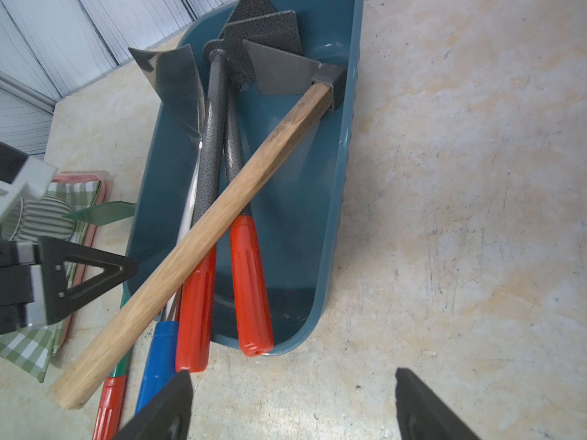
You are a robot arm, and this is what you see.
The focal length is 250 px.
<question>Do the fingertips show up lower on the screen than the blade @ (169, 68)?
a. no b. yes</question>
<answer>b</answer>
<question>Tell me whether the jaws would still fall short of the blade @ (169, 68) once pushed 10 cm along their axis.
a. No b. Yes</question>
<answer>b</answer>
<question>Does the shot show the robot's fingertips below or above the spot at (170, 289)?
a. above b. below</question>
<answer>b</answer>
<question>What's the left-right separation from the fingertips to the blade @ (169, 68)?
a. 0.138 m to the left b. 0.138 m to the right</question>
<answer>a</answer>
